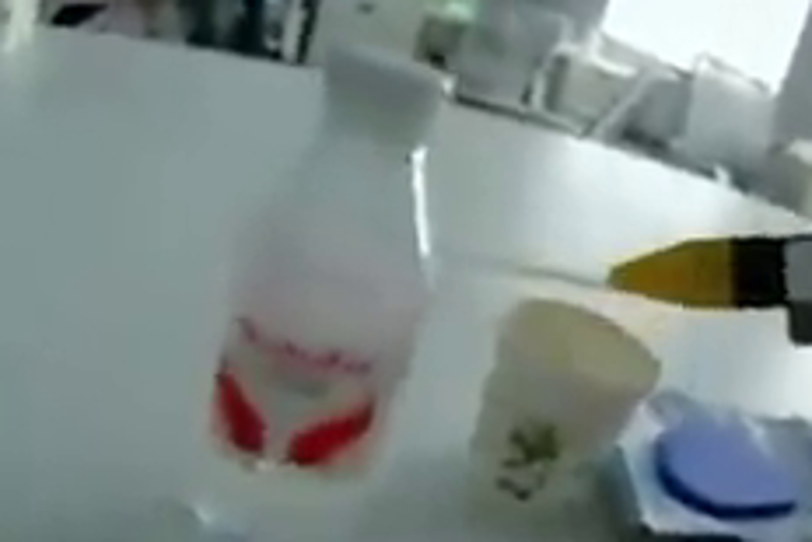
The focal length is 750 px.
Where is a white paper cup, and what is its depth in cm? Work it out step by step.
Position in the image: (551, 449)
Opposite edges: (486, 385), (619, 429)
Size in the image = sqrt((619 - 486)^2 + (429 - 385)^2) = 140 px
Physical size: about 5.7 cm
Depth = focal length * physical size / size in the image = 750 * 5.7 / 140 = 30.5 cm
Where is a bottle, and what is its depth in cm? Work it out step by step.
Position in the image: (334, 281)
Opposite edges: (239, 280), (417, 333)
Size in the image = sqrt((417 - 239)^2 + (333 - 280)^2) = 186 px
Physical size: about 4.9 cm
Depth = focal length * physical size / size in the image = 750 * 4.9 / 186 = 19.8 cm
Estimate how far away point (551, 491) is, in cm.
30.5
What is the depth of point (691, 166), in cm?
208.6
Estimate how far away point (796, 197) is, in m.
2.007
